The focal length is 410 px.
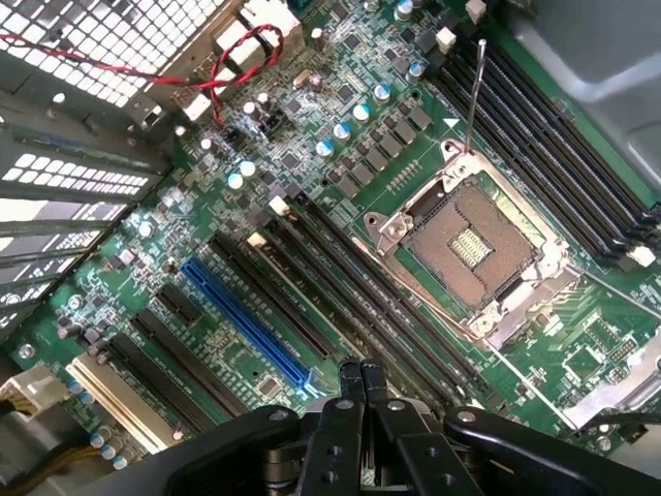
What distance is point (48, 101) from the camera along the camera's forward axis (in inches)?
5.59

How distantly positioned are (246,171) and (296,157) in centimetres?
2.8

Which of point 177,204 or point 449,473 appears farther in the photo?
point 177,204

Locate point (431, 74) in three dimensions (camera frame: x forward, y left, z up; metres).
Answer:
(0.203, -0.051, 0.089)

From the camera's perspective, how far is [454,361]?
0.22 m

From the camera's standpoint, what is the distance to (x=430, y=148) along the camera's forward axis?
8.48 inches

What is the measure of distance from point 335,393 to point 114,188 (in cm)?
15.5

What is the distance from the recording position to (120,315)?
0.747 feet

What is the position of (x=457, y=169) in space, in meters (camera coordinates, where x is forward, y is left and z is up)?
(0.212, -0.066, 0.043)

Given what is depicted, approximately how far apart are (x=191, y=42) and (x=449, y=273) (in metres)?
0.17

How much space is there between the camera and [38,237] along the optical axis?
175 mm

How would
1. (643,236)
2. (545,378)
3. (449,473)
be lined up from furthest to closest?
(545,378) > (643,236) > (449,473)

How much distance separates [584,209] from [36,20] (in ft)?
0.79

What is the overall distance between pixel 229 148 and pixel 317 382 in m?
0.14

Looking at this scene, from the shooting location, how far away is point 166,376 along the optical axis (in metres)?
0.23

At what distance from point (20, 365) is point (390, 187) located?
233 millimetres

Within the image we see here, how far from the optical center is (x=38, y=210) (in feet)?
0.52

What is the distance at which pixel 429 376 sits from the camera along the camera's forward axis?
0.732 feet

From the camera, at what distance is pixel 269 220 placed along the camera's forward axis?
201 mm

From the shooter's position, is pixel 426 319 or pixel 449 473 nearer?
pixel 449 473

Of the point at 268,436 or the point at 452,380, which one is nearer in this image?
the point at 268,436

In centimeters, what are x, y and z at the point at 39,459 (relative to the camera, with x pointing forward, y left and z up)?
(20.8, 15.0, -10.7)

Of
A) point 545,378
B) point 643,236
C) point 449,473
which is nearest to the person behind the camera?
point 449,473
